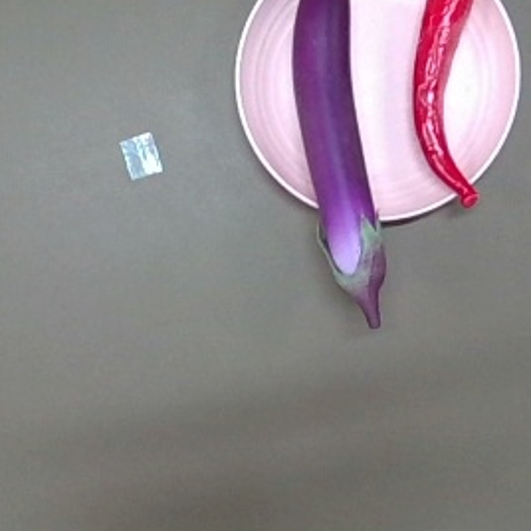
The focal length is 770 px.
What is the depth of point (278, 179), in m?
0.541
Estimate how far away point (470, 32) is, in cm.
54.1
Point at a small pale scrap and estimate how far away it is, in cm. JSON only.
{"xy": [141, 155], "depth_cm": 56.6}
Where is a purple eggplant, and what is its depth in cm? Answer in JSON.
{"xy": [349, 230], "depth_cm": 49.6}
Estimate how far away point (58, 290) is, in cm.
57.4
